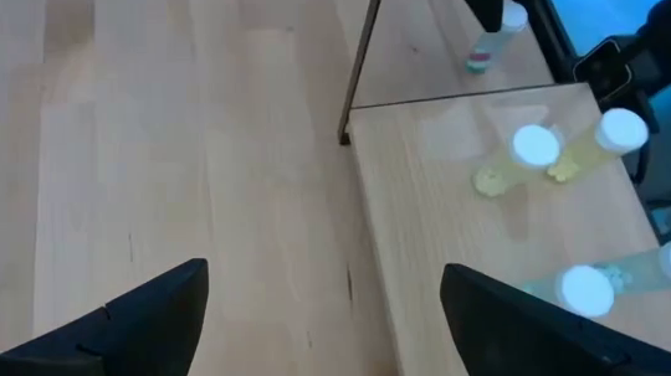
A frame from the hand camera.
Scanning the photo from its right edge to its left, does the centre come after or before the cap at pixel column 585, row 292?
after
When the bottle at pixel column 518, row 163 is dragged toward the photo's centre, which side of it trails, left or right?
right
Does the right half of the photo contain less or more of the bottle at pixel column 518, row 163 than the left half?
more
